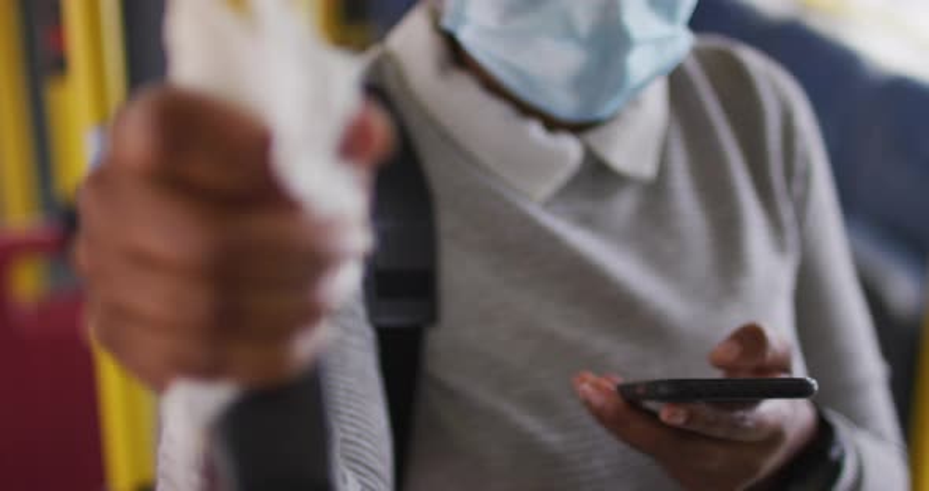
The actual distance between point (218, 54) and the black smartphone @ (717, 389) is close to 41 cm.
Between point (707, 107) and the black smartphone @ (717, 389), the greater distance from the camera belongs to point (707, 107).
The straight-line distance between the black shoulder strap @ (402, 276) and point (131, 132) is 39 cm.
From the lens, the shirt collar is about 107 cm away.
The segment joining point (372, 324) and the shirt collar @ (517, 129) has a length of 21 cm.
In this image, the depth of point (218, 54) is roughly 64 cm.
The depth of the black shoulder strap @ (402, 276) is 99 cm.
The range from the camera to point (131, 132) is 61 cm.
